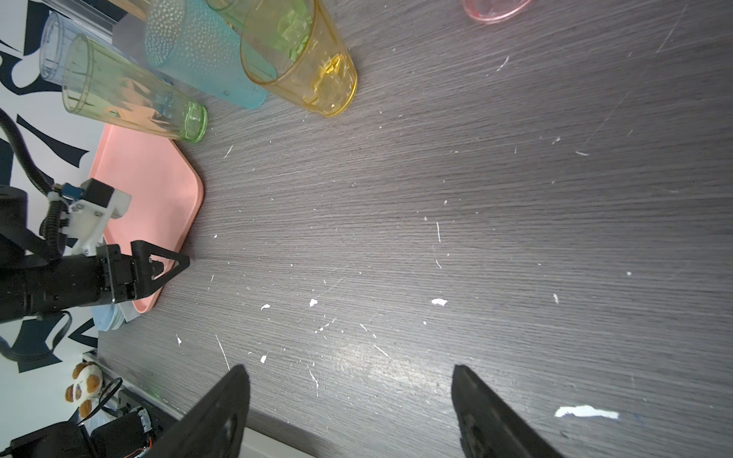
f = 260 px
Between the surface at x=192, y=237 and the surface at x=501, y=425, the nearer to the camera turns out to be the surface at x=501, y=425.
In camera coordinates, the surface at x=220, y=219 has a depth of 37.3 cm.
In this image, the depth of the surface at x=459, y=126 is roughly 21.9 cm.
The vector from the surface at x=220, y=219 to the surface at x=207, y=241 has a length of 4.1 cm.
From the viewpoint of this photo, the surface at x=207, y=241 is 38.6 cm away.
Measured from the camera, the surface at x=137, y=291 sits behind the surface at x=381, y=210 by 6.3 cm.
A string stretched from the surface at x=501, y=425 to the surface at x=381, y=210 would measure 19.5 cm.
